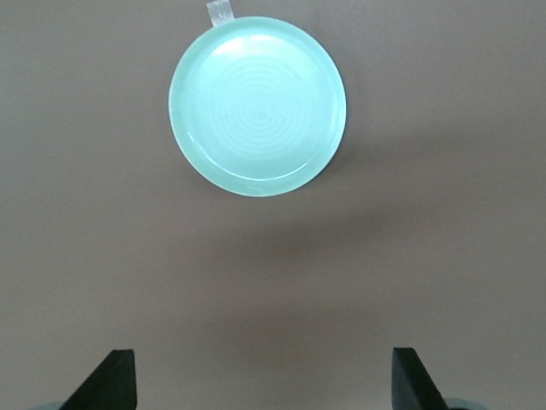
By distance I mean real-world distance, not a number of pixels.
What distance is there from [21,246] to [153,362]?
21.4 cm

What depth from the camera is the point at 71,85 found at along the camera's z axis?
1.547 feet

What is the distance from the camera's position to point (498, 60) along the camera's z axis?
1.399 feet

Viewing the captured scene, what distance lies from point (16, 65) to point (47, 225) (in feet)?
0.59

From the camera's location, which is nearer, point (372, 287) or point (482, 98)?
point (482, 98)

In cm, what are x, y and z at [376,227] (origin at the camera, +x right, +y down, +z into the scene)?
(11.8, 2.5, 48.8)

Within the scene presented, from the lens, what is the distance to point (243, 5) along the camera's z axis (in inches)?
17.13

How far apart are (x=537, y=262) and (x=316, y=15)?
1.207 ft

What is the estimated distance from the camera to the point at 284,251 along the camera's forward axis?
50.5 centimetres

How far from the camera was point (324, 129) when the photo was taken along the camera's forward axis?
1.487 feet

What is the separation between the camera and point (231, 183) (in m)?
0.48

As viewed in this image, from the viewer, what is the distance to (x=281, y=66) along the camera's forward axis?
1.448 ft

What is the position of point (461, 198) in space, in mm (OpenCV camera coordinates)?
(207, -7, 470)

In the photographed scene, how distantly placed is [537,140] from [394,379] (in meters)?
0.40

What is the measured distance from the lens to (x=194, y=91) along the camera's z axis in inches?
17.96

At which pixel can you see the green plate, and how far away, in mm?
[258, 106], 456 mm

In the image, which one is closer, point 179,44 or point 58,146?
point 179,44

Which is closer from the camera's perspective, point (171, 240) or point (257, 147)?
point (257, 147)
